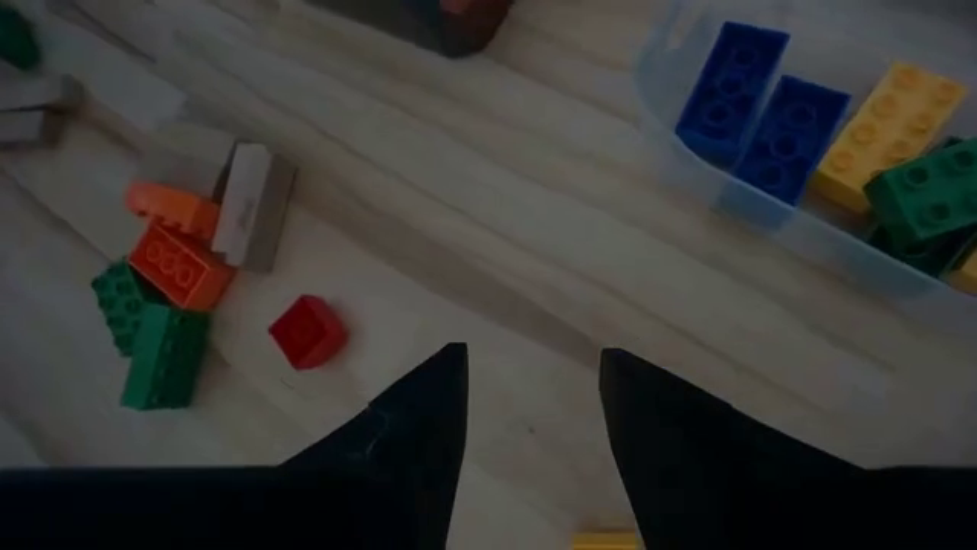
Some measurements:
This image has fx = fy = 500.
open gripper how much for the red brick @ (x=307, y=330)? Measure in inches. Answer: 1.5 in
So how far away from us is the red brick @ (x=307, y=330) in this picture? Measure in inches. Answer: 11.2 in
